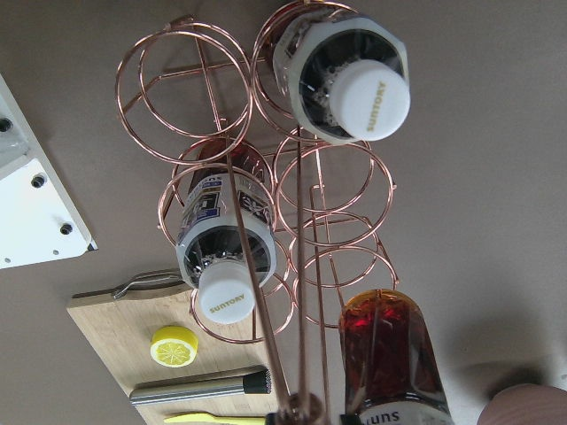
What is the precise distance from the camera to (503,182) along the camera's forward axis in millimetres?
437

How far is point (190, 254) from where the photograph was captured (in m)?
0.249

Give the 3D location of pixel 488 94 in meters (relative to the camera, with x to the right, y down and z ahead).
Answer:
(0.190, -0.112, 0.382)

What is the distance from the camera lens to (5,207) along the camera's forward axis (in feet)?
1.398

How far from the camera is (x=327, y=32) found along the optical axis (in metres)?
0.193

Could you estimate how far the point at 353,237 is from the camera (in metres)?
0.475

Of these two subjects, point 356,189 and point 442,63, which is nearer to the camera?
point 442,63

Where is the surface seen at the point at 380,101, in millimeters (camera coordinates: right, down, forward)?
(41, -48, 174)

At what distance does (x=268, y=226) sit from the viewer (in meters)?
0.275

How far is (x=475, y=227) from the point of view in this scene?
0.470 meters

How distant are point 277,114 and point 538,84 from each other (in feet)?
0.792

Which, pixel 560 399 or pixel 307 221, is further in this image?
pixel 560 399

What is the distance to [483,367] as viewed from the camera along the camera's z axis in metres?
0.620

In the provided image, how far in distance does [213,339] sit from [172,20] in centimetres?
38.5

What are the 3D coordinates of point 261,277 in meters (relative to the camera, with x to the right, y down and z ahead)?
(-0.014, 0.039, 0.257)

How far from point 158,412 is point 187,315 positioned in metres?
0.216

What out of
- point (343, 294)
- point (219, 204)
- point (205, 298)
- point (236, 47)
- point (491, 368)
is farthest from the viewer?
point (491, 368)

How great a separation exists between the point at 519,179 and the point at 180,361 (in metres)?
0.459

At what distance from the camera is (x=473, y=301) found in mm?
538

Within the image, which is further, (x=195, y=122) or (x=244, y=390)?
(x=244, y=390)

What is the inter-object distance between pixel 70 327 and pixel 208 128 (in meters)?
0.352

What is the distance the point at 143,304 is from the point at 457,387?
0.494 metres

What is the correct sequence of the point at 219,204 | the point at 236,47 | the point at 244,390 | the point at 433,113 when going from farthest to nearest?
the point at 244,390, the point at 433,113, the point at 236,47, the point at 219,204
